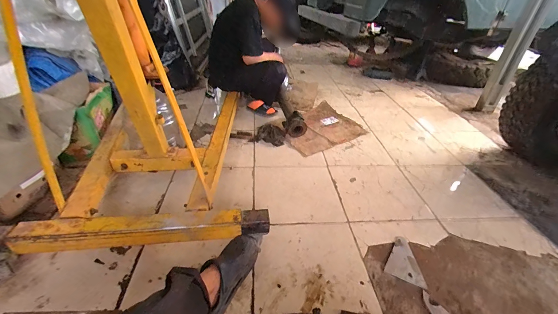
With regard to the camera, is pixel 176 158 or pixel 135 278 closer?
pixel 135 278

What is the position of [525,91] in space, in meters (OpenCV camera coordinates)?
(1.334, -0.356, 1.423)

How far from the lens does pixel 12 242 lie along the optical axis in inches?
29.59

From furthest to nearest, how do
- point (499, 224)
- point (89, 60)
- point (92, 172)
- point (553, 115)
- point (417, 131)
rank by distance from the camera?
point (417, 131) → point (89, 60) → point (553, 115) → point (499, 224) → point (92, 172)

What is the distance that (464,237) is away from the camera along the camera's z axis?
1.068 metres

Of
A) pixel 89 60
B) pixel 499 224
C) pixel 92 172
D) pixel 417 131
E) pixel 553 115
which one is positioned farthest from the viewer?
pixel 417 131

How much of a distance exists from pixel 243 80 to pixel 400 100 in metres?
1.340

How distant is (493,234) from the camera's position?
1.087 m

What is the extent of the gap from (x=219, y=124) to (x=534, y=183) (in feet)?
5.567

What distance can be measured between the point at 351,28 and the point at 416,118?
2.868 ft

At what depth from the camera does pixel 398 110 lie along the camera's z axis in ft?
6.962

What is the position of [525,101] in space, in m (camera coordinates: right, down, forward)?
(1.342, -0.301, 1.433)

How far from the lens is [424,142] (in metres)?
1.679

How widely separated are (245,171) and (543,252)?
4.200 ft

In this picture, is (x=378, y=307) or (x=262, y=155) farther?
(x=262, y=155)

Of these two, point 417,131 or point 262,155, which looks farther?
point 417,131

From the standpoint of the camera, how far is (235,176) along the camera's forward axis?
1.317m

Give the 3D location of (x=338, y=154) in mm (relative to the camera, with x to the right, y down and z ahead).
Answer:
(347, -14, 1541)

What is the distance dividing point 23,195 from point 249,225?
0.886m

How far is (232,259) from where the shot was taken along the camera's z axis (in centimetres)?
82.2

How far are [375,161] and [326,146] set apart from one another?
295 mm

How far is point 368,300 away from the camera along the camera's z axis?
844 millimetres

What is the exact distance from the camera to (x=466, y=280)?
3.035 feet
